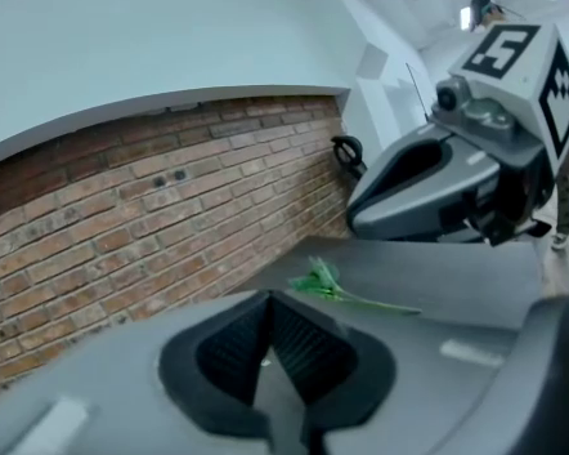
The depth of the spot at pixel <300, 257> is 77.5 cm.
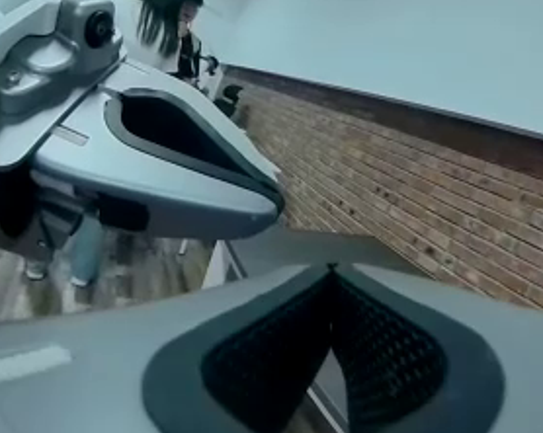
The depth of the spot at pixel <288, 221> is 219.2 cm.
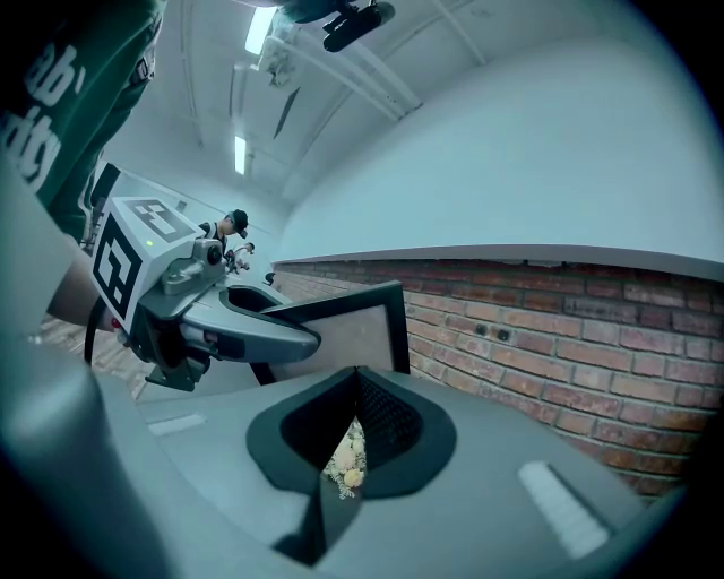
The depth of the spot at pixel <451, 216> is 53.3 cm.
